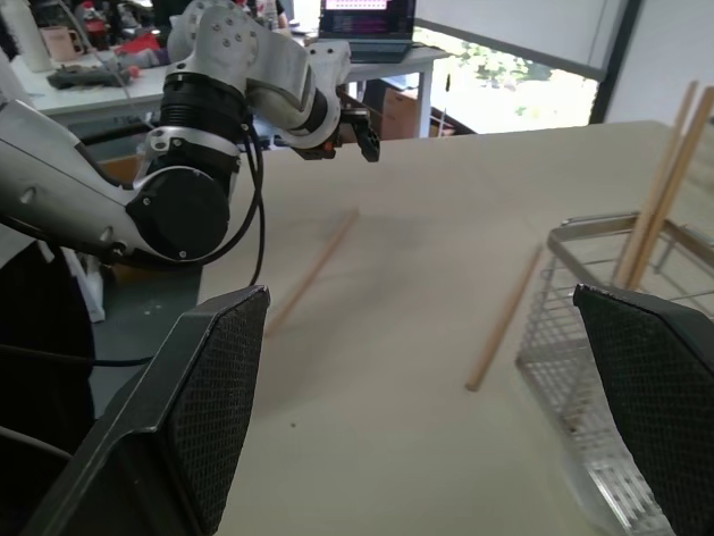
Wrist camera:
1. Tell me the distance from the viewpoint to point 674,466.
roughly 7.0cm
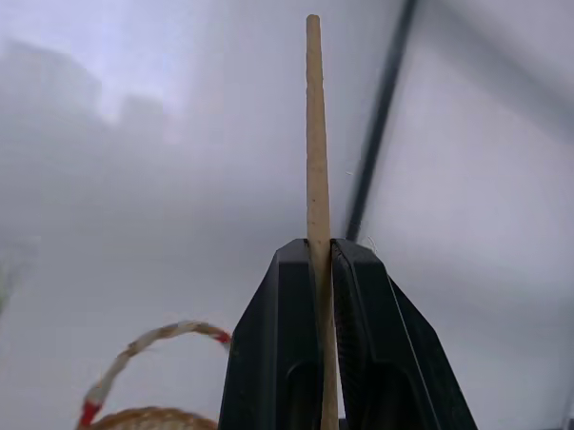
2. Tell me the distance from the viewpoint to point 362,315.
roughly 6.7cm
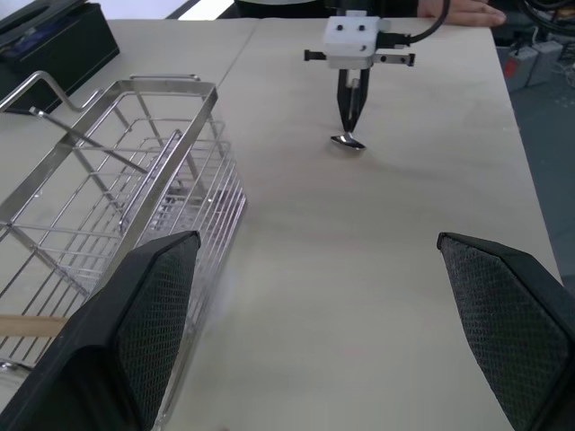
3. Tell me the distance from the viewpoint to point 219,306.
roughly 29.9cm
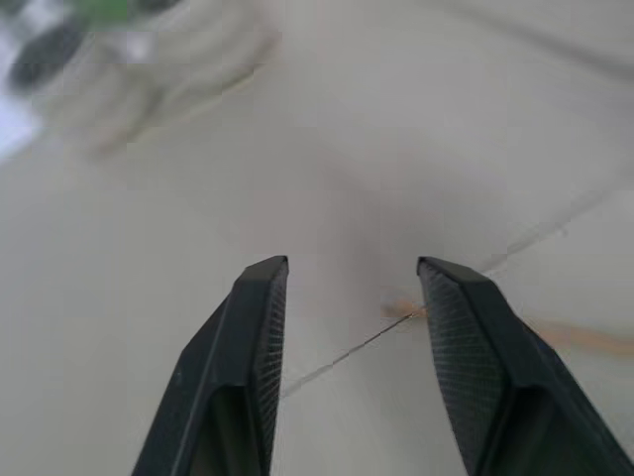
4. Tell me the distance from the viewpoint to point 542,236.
roughly 20.5cm
